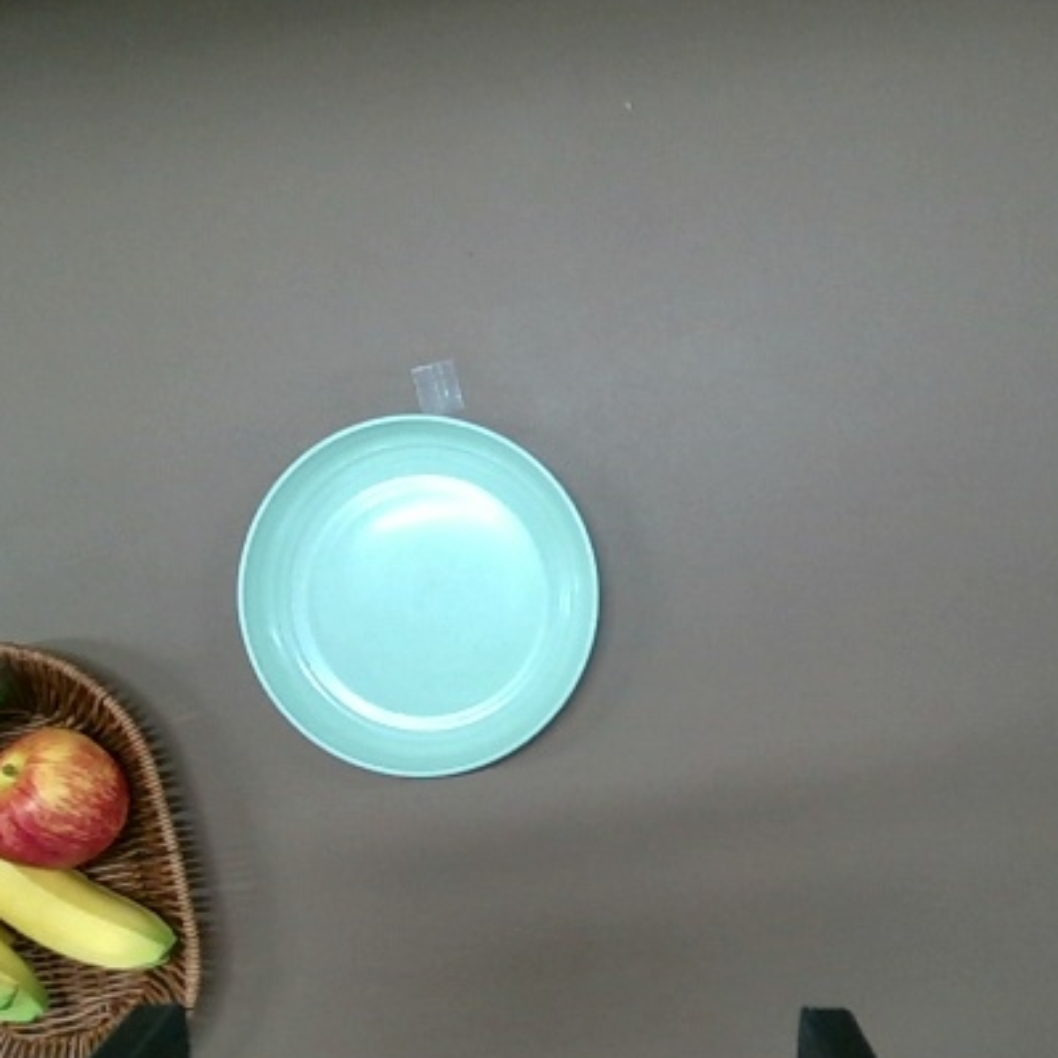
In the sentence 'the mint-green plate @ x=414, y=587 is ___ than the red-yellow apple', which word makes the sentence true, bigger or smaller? Bigger.
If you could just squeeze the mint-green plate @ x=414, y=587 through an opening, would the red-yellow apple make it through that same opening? Yes.
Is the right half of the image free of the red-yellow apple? Yes.
